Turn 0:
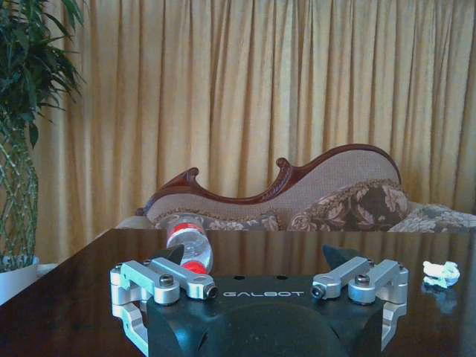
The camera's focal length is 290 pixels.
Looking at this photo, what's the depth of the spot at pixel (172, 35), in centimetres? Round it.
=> The spot at pixel (172, 35) is at a depth of 223 centimeters.
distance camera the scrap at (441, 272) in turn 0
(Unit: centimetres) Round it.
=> The scene depth at the scrap at (441, 272) in turn 0 is 40 centimeters.
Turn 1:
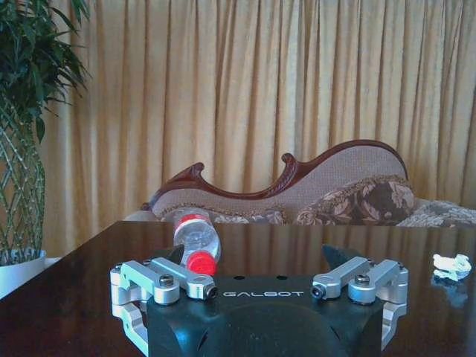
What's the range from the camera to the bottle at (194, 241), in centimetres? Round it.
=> The picture puts the bottle at (194, 241) at a depth of 41 centimeters.
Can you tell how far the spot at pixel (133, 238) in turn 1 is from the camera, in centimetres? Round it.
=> The spot at pixel (133, 238) in turn 1 appears at a camera distance of 52 centimeters.
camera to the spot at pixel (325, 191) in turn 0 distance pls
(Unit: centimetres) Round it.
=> The camera is separated from the spot at pixel (325, 191) in turn 0 by 179 centimeters.
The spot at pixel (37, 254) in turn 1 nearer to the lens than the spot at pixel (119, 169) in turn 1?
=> Yes
